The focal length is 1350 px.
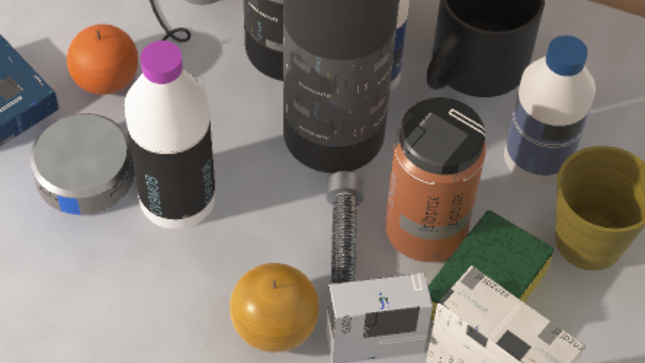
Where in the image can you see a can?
(82, 164)

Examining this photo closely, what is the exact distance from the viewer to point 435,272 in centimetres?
109.4

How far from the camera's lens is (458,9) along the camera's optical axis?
3.971ft

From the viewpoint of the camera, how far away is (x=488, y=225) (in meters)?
1.07

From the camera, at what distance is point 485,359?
870 millimetres

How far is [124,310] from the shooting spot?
1.07 metres

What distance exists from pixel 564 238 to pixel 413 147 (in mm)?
170

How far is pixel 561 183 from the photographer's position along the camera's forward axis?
3.475 ft

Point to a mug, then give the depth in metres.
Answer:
(491,7), 1.216 metres

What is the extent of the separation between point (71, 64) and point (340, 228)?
27.6 centimetres

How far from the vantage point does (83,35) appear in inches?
45.24

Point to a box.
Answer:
(378, 318)

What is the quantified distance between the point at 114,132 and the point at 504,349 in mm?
420

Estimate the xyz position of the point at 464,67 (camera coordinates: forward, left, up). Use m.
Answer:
(1.164, -0.122, 0.098)

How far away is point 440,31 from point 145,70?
30.6 cm

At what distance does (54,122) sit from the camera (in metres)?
1.12

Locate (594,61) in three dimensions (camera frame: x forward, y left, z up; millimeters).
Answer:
(1215, -243, 107)
